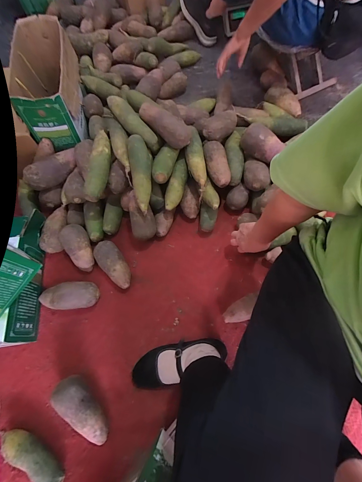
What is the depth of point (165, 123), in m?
0.623
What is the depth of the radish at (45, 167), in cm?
72.1
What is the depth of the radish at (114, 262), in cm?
68.1
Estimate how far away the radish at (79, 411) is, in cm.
54.4
